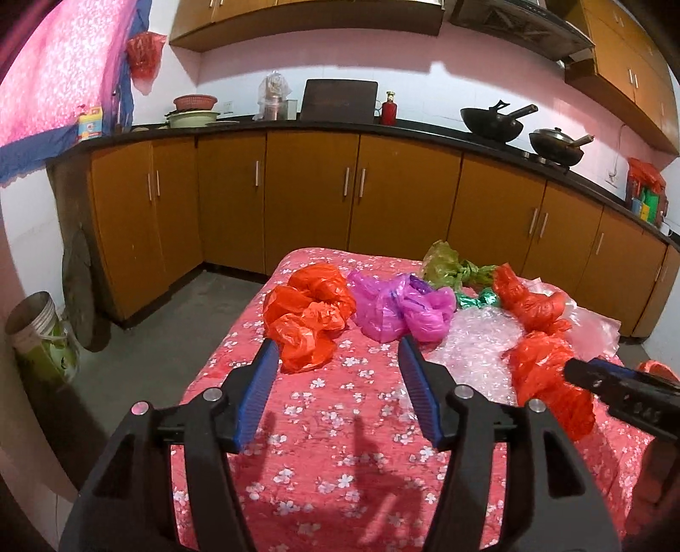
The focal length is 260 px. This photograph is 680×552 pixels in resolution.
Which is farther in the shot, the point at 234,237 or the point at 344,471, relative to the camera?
the point at 234,237

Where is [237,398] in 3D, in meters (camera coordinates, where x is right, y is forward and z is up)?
(-0.033, 0.074, -0.040)

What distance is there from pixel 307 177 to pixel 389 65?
921 millimetres

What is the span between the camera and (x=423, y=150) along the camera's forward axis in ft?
2.714

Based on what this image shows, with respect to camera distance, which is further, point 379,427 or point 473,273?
point 473,273

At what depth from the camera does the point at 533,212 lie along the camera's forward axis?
80.9 cm

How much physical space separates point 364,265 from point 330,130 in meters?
0.704

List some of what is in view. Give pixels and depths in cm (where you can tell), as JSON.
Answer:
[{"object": "orange bag", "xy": [307, 311], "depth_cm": 23.4}, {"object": "red flowered table", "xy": [340, 429], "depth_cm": 16.7}, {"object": "bucket", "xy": [35, 331]}, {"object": "purple bag", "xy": [397, 307], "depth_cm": 25.2}]

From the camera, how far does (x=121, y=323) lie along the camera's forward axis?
827mm

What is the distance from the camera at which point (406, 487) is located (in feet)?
0.409

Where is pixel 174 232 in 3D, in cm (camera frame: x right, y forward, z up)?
(-75.5, 101.6, 19.9)

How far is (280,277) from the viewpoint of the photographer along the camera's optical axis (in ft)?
1.172

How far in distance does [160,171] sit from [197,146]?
252mm

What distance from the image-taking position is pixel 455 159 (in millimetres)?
811

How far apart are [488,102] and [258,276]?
1614 millimetres

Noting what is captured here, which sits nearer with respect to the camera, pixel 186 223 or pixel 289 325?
pixel 289 325

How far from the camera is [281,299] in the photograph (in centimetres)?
22.4

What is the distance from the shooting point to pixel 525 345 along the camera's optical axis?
7.42 inches
